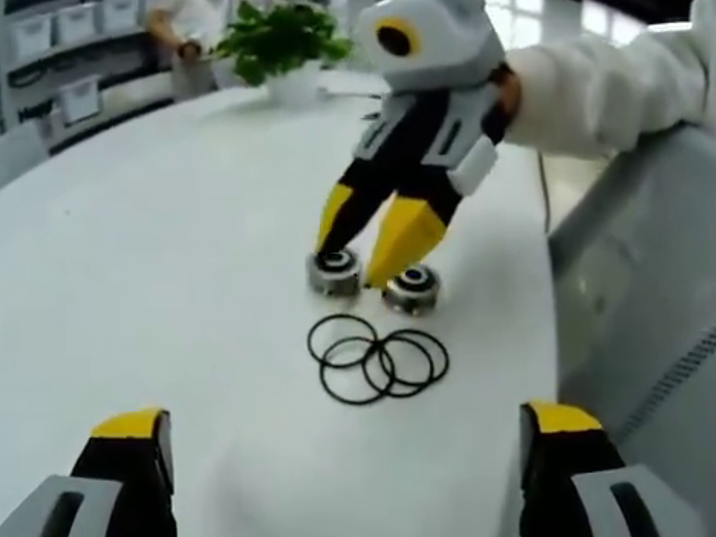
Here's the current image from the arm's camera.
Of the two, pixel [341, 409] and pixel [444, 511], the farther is pixel [341, 409].
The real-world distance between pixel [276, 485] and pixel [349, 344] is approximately 0.098 m.
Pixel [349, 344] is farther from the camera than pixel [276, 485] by 0.073 m.
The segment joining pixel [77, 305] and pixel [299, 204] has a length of 0.247 m.
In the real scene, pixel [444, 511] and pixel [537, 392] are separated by 0.097 m, point to point.
